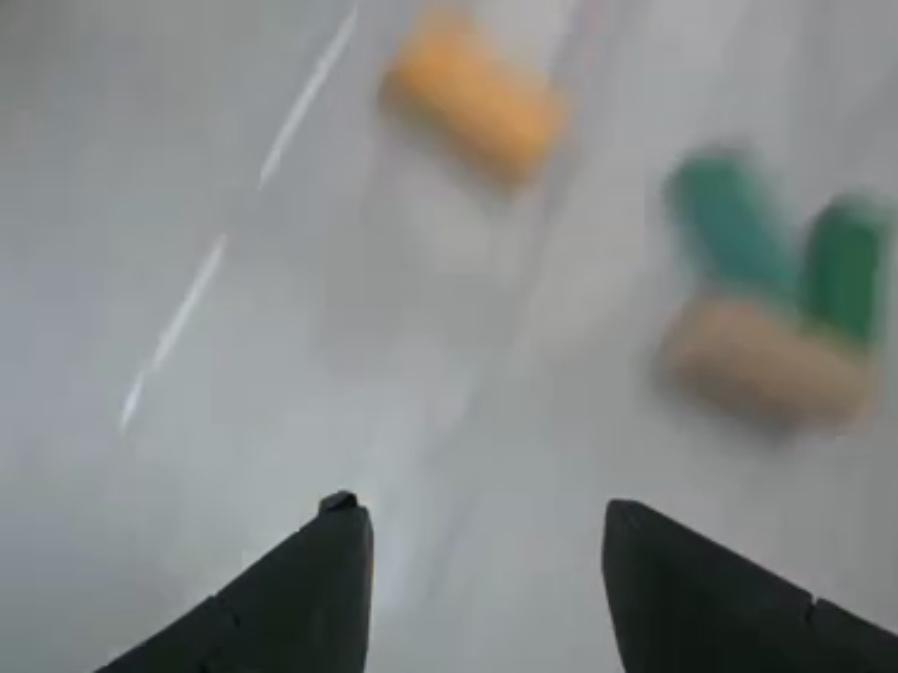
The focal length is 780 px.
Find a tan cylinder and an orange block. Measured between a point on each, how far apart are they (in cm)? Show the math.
Tan cylinder: at (779, 374), depth ≈ 28.2 cm
Orange block: at (487, 101), depth ≈ 28.5 cm
Offset across the image ≈ 14.6 cm
Depth offset = 28.5 − 28.2 = 0.3 cm
Straight-line distance = √(offset across the image² + depth offset²) = √(14.6² + 0.3²) = 14.6 cm
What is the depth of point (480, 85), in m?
0.28
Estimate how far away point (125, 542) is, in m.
0.23
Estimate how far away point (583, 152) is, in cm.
31.7
